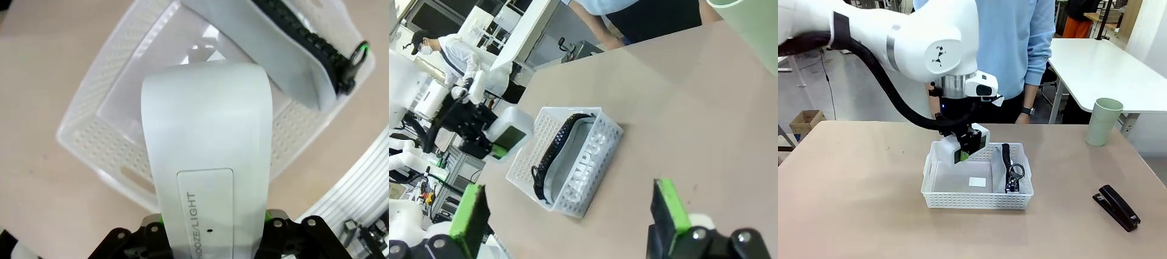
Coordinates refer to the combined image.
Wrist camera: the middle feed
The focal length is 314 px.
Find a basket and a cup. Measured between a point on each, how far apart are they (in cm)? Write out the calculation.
Basket: pixel (574, 163), depth ≈ 59.0 cm
Cup: pixel (756, 14), depth ≈ 28.0 cm
Difference across the image ≈ 28.4 cm
Depth difference = 59.0 − 28.0 = 31.0 cm
Straight-line distance = √(difference across the image² + depth difference²) = √(28.4² + 31.0²) = 42.0 cm
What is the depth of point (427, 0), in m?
5.229
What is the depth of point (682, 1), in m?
0.680
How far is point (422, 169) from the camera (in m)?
2.186
